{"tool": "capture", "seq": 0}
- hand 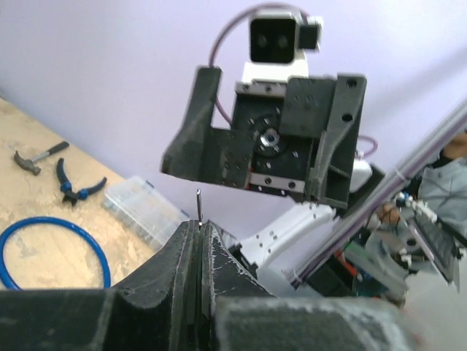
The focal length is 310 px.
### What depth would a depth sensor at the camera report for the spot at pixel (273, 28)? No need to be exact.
27 cm

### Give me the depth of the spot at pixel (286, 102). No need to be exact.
26 cm

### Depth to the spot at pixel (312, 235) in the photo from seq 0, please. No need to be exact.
88 cm

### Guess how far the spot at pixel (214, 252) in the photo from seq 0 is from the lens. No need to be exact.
10 cm

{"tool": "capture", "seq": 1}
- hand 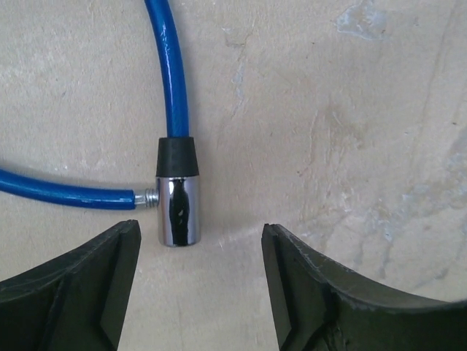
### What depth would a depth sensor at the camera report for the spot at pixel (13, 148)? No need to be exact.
18 cm

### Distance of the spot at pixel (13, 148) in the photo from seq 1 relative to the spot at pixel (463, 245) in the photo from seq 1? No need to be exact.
30 cm

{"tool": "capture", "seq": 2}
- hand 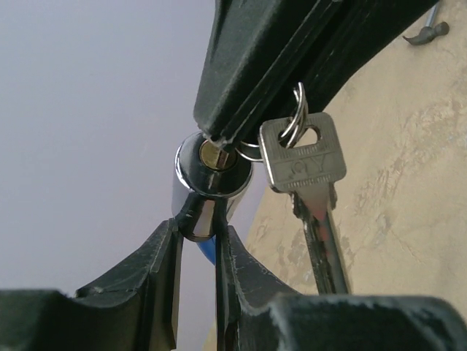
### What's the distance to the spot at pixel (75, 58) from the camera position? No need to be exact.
59 cm

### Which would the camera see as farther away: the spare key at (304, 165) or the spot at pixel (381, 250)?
the spot at pixel (381, 250)

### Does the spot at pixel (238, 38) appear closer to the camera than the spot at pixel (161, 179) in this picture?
yes

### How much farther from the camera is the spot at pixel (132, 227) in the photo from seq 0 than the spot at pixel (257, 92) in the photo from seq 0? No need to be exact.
41 cm

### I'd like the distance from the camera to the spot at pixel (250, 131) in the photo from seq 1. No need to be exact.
19 cm

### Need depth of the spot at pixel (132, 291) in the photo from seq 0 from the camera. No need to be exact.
7 cm

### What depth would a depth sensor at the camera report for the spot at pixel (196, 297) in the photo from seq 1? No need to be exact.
20 cm

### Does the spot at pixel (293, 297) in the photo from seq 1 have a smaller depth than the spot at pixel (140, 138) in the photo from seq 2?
yes

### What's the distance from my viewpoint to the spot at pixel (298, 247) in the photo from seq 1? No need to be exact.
11 cm

